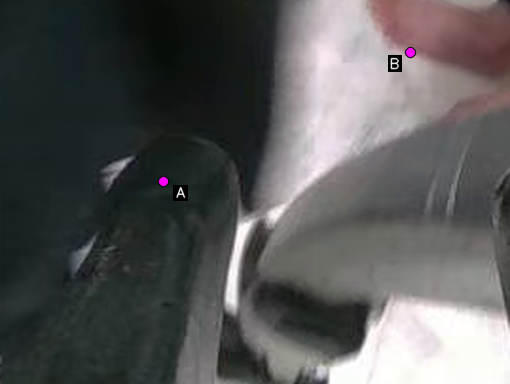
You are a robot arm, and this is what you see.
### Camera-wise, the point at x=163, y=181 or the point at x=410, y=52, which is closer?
the point at x=163, y=181

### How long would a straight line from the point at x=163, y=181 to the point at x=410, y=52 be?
997 mm

